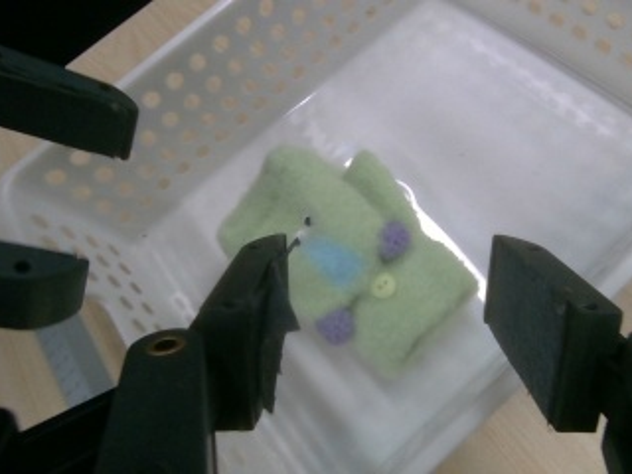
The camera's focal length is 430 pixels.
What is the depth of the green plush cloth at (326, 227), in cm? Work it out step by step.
Real size: about 10.9 cm
Edges: (261, 170), (438, 325)
Size in the image = sqrt((438 - 261)^2 + (325 - 170)^2) = 235 px
Depth = focal length * real size / size in the image = 430 * 10.9 / 235 = 19.9 cm
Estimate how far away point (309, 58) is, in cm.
26.2
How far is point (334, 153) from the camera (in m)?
0.262
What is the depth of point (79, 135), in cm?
14.0
